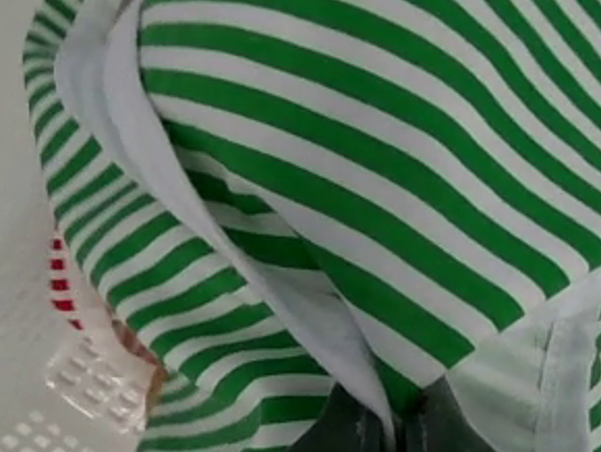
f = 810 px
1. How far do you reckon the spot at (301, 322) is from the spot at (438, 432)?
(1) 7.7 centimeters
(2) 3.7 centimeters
(2) 3.7 centimeters
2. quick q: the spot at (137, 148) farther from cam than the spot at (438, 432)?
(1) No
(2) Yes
(2) Yes
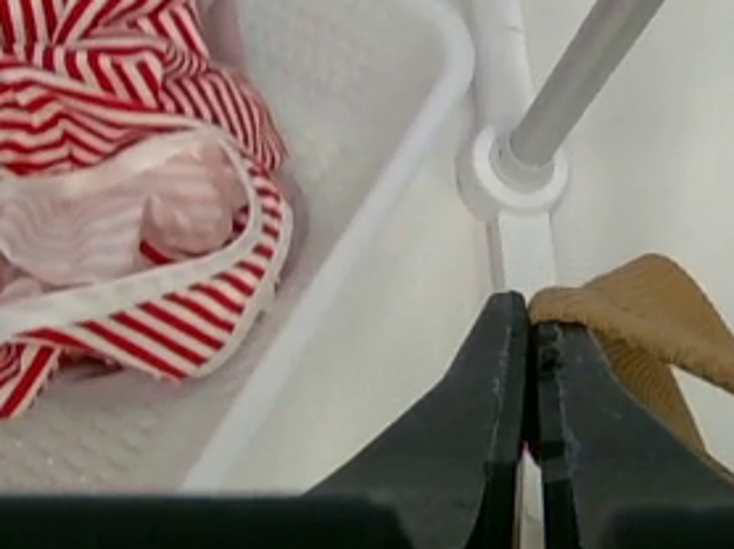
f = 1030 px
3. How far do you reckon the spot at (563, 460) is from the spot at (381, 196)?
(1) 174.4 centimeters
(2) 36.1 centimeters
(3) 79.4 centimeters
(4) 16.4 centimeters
(2) 36.1 centimeters
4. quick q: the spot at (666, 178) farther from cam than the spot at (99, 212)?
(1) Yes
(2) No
(1) Yes
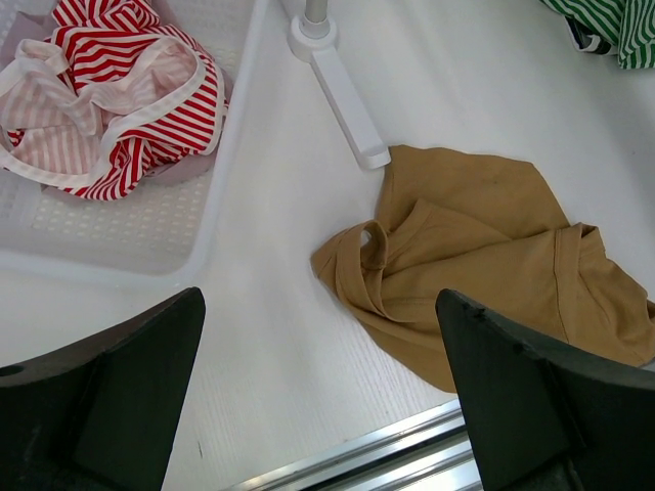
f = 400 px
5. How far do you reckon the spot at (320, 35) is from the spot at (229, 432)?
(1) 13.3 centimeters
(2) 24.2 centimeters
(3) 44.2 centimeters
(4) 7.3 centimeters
(3) 44.2 centimeters
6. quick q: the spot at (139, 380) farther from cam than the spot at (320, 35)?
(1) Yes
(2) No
(2) No
